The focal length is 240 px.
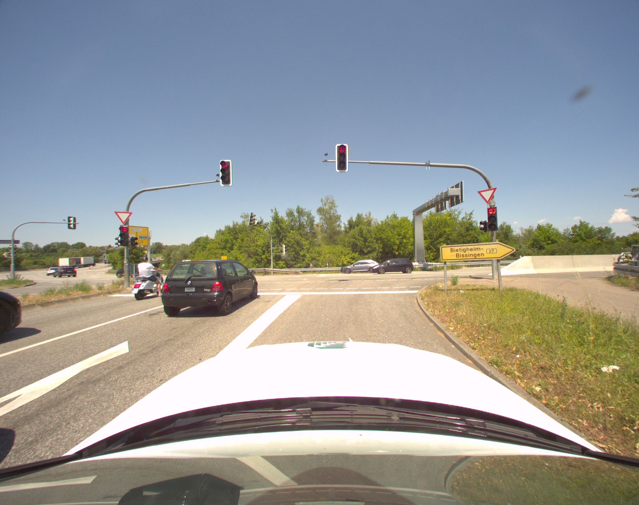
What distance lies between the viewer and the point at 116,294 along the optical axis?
34.4ft

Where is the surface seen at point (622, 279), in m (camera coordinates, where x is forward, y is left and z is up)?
(7.68, -9.59, -0.88)

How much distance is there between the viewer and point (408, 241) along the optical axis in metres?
32.5

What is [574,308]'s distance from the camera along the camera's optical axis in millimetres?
4524

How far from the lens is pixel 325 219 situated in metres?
44.5

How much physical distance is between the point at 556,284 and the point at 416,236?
78.5ft

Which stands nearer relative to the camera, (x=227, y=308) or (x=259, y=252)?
(x=227, y=308)

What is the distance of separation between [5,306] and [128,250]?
192 feet

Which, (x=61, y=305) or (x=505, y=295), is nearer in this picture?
(x=505, y=295)

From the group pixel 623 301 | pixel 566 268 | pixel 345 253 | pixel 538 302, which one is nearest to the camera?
pixel 538 302

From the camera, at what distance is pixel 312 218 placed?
3967 cm

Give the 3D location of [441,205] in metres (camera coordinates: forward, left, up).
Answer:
(27.06, -13.28, 5.15)

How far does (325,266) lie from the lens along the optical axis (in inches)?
1362

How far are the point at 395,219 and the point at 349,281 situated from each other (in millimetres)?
22879

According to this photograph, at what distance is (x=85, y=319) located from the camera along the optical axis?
19.2 ft

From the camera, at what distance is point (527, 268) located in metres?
14.8

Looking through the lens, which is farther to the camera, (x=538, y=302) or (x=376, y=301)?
(x=376, y=301)

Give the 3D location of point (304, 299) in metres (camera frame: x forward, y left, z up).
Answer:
(7.93, 0.66, -1.60)

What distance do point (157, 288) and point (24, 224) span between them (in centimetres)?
2654

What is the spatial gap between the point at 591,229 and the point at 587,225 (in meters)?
2.64

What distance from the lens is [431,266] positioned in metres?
31.1

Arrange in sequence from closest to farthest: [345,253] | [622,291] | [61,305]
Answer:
1. [622,291]
2. [61,305]
3. [345,253]

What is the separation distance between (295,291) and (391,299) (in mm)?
4117
